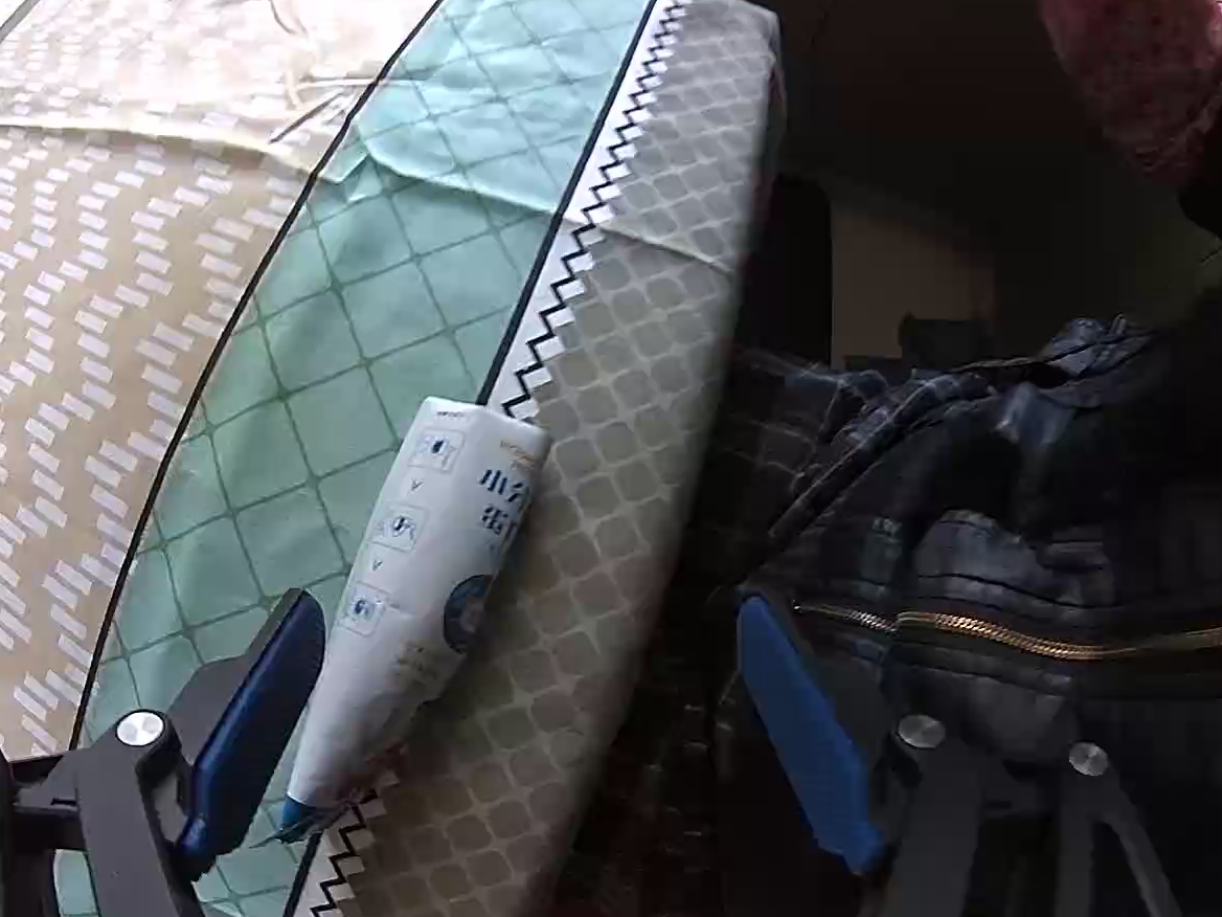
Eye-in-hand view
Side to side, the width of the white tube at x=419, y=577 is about 32 mm.
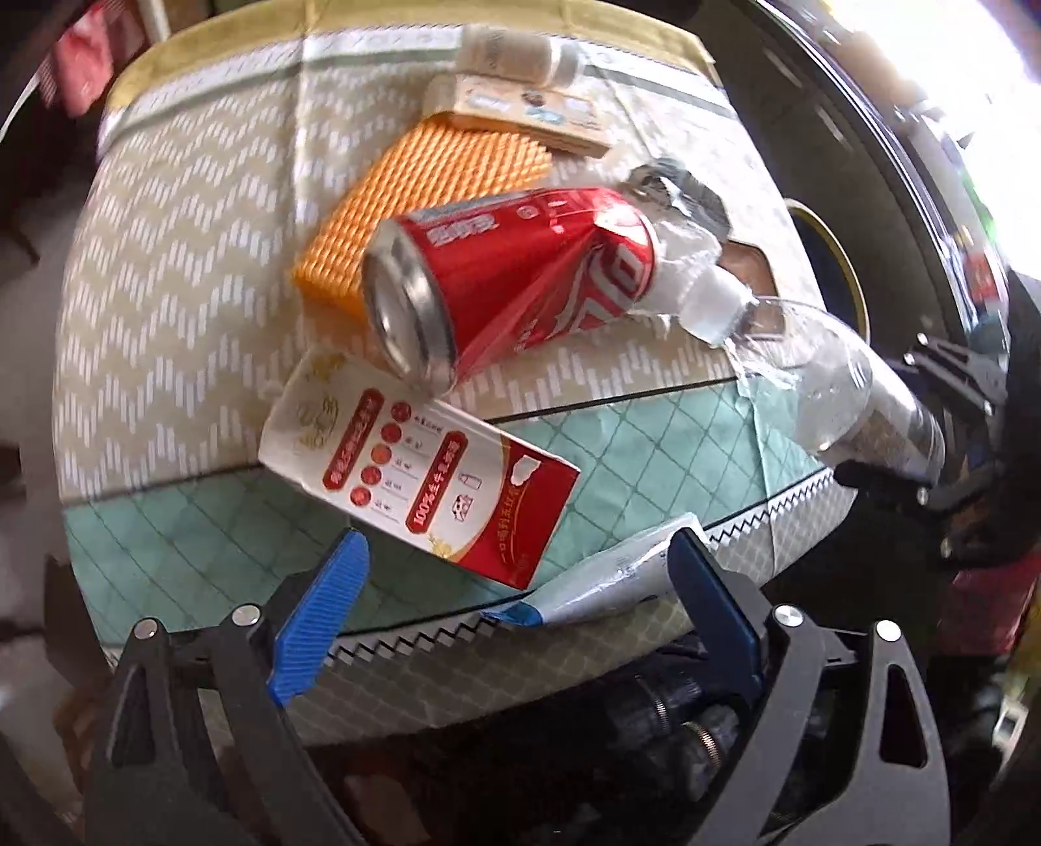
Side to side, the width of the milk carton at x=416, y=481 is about 50 mm.
